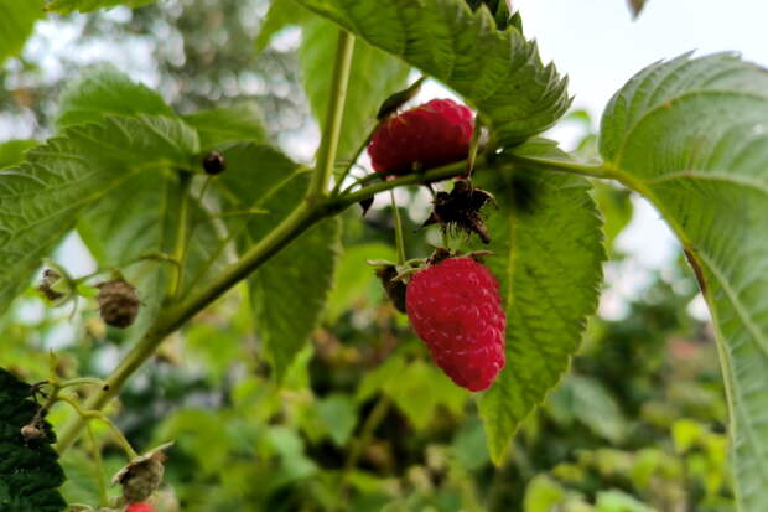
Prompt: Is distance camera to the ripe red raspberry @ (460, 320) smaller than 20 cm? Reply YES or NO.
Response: NO

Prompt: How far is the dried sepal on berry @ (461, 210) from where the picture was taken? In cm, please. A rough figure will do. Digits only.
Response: 23

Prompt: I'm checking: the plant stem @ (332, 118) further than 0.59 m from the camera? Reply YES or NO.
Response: NO

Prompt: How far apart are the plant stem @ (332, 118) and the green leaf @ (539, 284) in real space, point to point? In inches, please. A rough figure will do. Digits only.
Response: 2

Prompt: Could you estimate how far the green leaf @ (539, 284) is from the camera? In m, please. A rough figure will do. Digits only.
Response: 0.25

